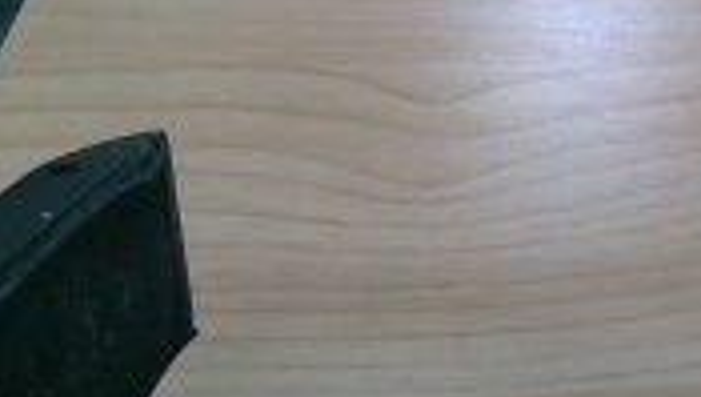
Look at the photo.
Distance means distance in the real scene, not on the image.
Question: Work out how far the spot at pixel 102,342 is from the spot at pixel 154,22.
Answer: 143 millimeters.

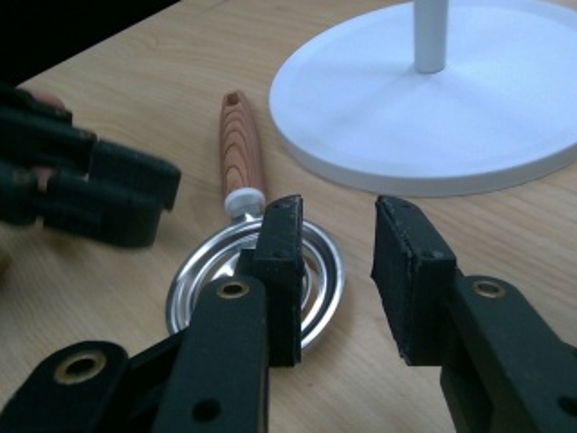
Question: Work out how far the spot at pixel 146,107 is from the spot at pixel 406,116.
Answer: 209 millimeters.

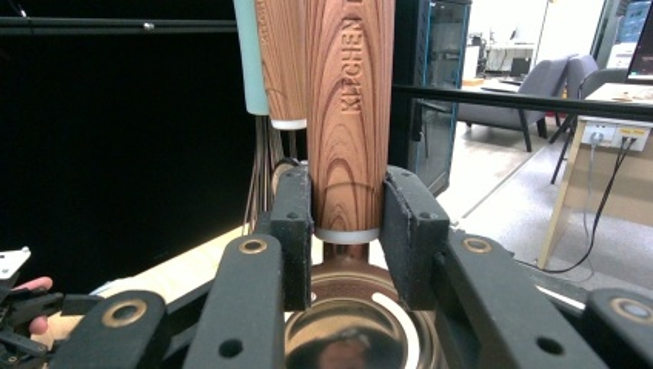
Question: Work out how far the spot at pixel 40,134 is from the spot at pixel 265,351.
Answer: 1170 millimeters.

